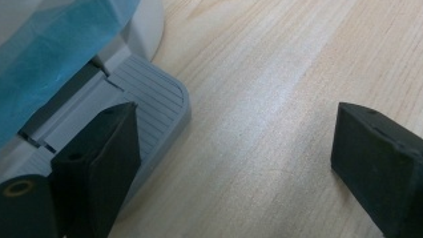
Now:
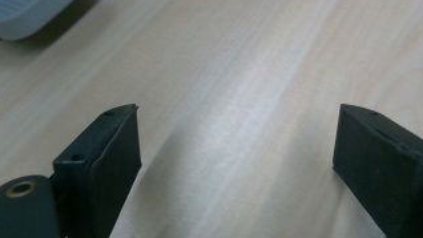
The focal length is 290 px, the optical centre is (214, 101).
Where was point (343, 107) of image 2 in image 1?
on the gripper
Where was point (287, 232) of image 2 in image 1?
out of view
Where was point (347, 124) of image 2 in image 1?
on the gripper
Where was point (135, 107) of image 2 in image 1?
on the gripper
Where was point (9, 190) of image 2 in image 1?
on the gripper
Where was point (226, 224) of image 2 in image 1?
out of view
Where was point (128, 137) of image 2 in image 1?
on the gripper
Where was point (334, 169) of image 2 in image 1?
on the gripper
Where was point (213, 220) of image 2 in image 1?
out of view
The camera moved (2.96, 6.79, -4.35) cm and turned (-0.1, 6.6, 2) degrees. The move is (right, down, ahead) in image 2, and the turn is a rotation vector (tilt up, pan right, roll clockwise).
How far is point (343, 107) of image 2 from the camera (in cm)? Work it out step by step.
Match in image 1: it moves with the camera, so can't triangulate
Estimated depth ≈ 8.7 cm
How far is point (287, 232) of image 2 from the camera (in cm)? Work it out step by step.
Match in image 1: out of view, so can't triangulate
Estimated depth ≈ 10.0 cm
